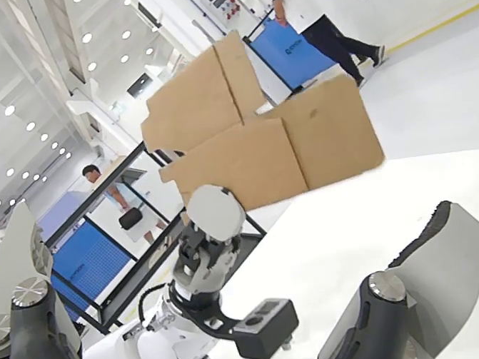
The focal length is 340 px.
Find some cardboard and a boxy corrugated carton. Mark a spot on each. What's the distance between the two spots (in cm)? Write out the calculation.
Cardboard: pixel (215, 93), depth ~ 31.6 cm
Boxy corrugated carton: pixel (317, 140), depth ~ 27.0 cm
Gap in the image plane ~ 9.4 cm
Depth gap = 31.6 - 27.0 = 4.6 cm
Distance = sqrt(gap in the image plane**2 + depth gap**2) = sqrt(9.4**2 + 4.6**2) = 10.5 cm
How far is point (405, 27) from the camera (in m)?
3.10
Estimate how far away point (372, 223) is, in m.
0.55
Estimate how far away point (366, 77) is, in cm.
328.7
